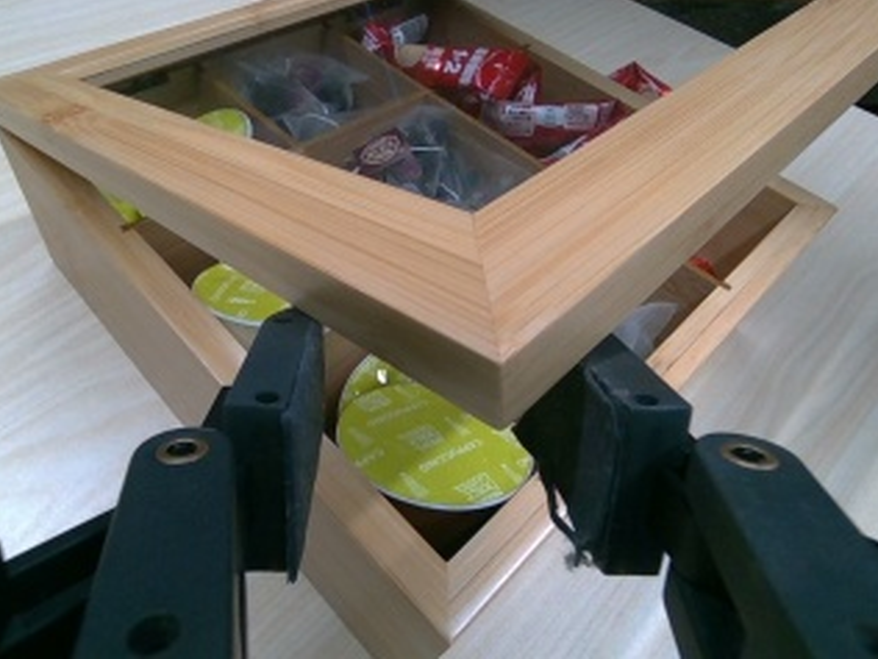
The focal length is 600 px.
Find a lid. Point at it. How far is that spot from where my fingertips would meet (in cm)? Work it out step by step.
Where the fingertips would meet: at (432, 360), depth ~ 11.2 cm
Lid: at (445, 462), depth ~ 15.4 cm
Ahead = object depth - fingertip depth = 15.4 - 11.2 = 4.2 cm
Right of the fingertips ~ 0.7 cm
Down from the fingertips ~ 2.9 cm
Total distance = sqrt(ahead**2 + right**2 + down**2) = sqrt(4.2**2 + 0.7**2 + 2.9**2) = 5.2 cm
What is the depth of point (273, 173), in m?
0.107
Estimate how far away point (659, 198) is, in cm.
8.8
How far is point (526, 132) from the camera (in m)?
0.257
